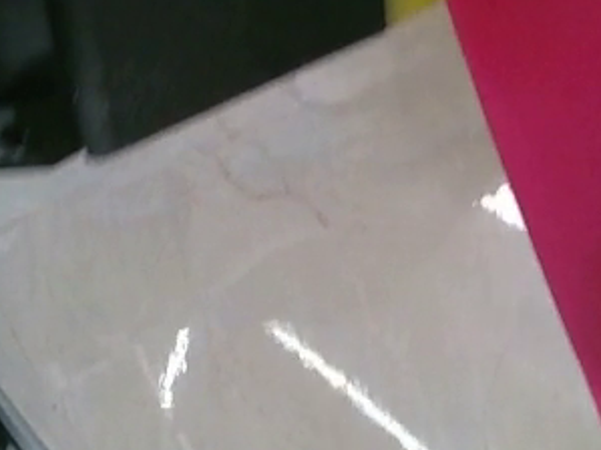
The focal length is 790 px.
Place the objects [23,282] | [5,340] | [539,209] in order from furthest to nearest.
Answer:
[5,340]
[23,282]
[539,209]

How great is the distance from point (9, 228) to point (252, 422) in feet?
0.40

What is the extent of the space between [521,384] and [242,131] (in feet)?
0.24

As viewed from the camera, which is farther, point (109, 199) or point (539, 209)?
point (109, 199)

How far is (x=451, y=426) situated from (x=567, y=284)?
0.126 ft

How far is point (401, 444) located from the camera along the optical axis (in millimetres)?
150

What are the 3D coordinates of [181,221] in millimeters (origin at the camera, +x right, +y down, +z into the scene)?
(-28, -1, 185)

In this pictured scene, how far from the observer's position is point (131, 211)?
7.87 inches

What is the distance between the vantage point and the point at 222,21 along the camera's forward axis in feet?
0.26

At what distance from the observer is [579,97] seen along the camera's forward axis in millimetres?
108

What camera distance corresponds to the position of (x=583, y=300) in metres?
0.12

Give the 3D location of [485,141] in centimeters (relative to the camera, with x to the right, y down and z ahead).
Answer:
(2.8, -1.3, 12.0)

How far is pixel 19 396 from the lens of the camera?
11.44 inches

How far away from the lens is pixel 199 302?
0.616 feet

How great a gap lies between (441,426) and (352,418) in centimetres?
2.2

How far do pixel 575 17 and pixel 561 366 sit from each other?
0.170ft

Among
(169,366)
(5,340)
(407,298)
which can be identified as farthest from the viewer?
(5,340)

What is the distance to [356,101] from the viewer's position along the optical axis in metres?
0.14

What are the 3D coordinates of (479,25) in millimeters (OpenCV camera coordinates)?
(26, -29, 116)

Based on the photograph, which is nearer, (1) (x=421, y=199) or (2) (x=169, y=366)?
(1) (x=421, y=199)

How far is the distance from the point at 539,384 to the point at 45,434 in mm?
209

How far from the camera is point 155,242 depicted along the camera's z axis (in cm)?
19.5

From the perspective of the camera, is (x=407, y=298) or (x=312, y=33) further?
(x=407, y=298)
